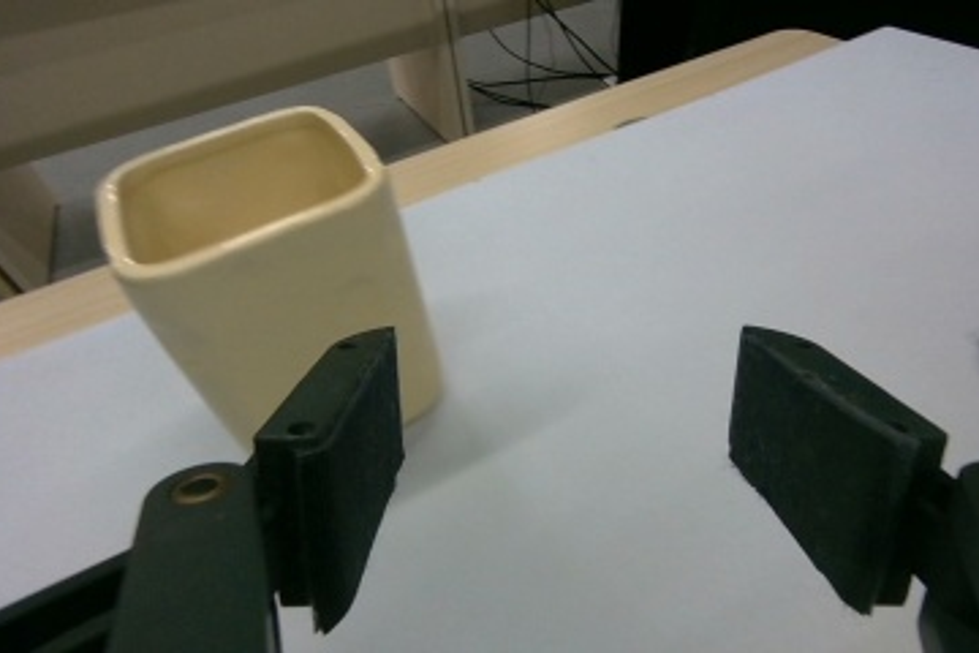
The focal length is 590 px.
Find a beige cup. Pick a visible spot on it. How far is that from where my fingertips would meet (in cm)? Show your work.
Where the fingertips would meet: pixel (568, 366), depth: about 11.4 cm
Beige cup: pixel (216, 257), depth: about 16.1 cm
Forward = object depth - fingertip depth = 16.1 - 11.4 = 4.7 cm
Right of the fingertips: about -9.2 cm
Down from the fingertips: about -2.7 cm
Straight-line distance = sqrt(forward^2 + right^2 + down^2) = sqrt(4.7^2 + (-9.2)^2 + (-2.7)^2) = 10.7 cm
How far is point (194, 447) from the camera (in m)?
0.25
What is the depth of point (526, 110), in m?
1.89
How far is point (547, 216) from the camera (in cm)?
35.0
